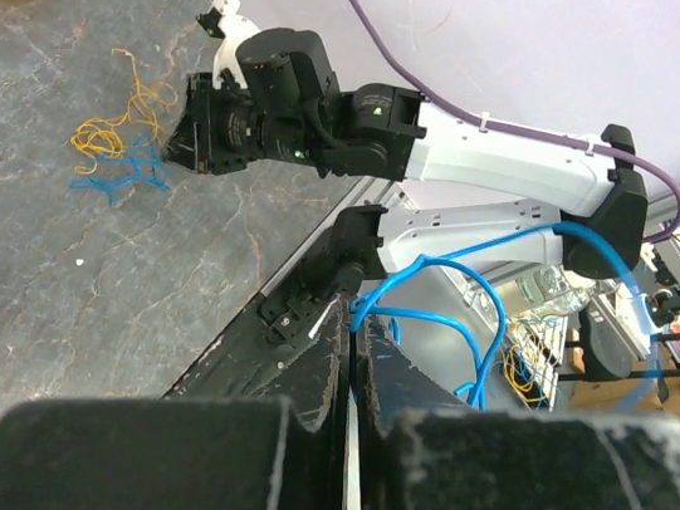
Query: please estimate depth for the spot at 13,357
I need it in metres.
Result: About 0.43 metres.
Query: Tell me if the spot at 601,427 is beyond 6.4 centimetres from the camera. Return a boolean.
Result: false
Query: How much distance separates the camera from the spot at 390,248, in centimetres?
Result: The depth is 54 centimetres.
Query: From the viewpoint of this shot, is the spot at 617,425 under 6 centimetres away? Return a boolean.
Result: true
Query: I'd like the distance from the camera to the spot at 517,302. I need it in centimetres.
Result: Roughly 93 centimetres from the viewpoint.
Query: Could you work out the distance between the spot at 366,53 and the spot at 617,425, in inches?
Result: About 32 inches.
